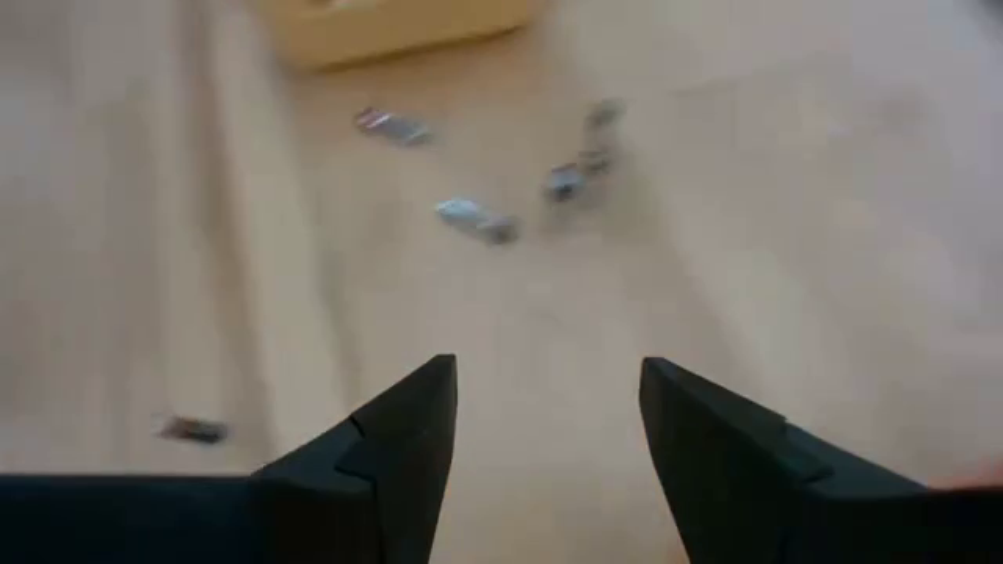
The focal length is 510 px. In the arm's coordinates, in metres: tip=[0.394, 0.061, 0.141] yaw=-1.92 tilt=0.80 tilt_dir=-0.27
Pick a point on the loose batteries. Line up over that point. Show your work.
Loose batteries: pixel (475, 220)
Spot straight below the gripper: (552, 452)
Error right in the picture ≈ -0.039 m
Error up in the picture ≈ 0.123 m
Picture right, in the arm's axes = (cos(yaw), sin(yaw)) = (cos(-1.92), sin(-1.92)) = (-0.342, -0.940)
Picture up, in the arm's axes = (-sin(yaw), cos(yaw)) = (0.940, -0.342)
Move = error right * picture right + error up * picture up = -0.039 * (-0.342, -0.940) + 0.123 * (0.940, -0.342) = (0.129, -0.005) m
New position = tip + move = (0.394, 0.061) + (0.129, -0.005) = (0.523, 0.056) m
Distance to move = sqrt(0.129^2 + (-0.005)^2) = 0.129 m
Lined up already (within 0.02 m)? 0.129 >= 0.02, so no
